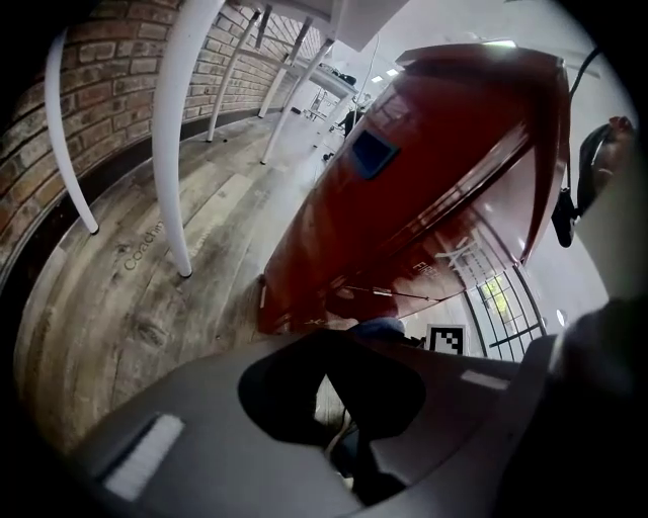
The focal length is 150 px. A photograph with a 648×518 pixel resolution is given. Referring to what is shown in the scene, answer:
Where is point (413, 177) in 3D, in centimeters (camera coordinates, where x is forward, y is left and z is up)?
(9.1, -6.4, 5.5)

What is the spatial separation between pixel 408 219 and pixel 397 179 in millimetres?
34

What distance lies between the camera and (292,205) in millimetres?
697

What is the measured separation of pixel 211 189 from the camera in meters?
0.482

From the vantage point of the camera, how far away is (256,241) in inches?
19.25

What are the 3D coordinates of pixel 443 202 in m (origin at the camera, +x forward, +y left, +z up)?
(0.077, -0.075, 0.033)

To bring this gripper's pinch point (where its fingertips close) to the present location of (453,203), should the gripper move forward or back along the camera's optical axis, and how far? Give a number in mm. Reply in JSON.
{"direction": "back", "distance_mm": 35}

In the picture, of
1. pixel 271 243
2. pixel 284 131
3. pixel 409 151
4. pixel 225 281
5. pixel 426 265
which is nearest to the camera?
pixel 409 151

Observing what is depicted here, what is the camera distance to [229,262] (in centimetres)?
39.9

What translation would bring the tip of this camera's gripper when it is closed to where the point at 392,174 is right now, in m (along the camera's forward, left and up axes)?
(-0.004, -0.047, 0.118)

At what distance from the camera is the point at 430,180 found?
8.1 cm

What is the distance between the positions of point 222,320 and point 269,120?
1986 mm

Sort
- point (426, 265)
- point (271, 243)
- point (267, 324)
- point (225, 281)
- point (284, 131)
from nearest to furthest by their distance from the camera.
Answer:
1. point (426, 265)
2. point (267, 324)
3. point (225, 281)
4. point (271, 243)
5. point (284, 131)

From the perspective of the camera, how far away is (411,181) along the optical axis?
92 mm

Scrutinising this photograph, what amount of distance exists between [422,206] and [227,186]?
686 mm

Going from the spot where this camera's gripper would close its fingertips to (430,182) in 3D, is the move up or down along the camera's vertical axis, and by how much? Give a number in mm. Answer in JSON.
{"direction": "up", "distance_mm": 101}

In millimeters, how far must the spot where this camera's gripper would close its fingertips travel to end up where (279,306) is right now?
174

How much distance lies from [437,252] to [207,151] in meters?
0.973

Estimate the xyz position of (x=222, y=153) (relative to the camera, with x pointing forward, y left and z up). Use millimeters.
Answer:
(623, 524, 539)

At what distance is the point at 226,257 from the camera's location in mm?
400

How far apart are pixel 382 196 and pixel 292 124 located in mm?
2396

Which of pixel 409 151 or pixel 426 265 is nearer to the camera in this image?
pixel 409 151

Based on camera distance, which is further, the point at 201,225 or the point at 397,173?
the point at 201,225

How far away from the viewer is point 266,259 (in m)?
0.475

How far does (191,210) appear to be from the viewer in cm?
39.9

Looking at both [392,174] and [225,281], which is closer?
[392,174]

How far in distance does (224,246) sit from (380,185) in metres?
0.454
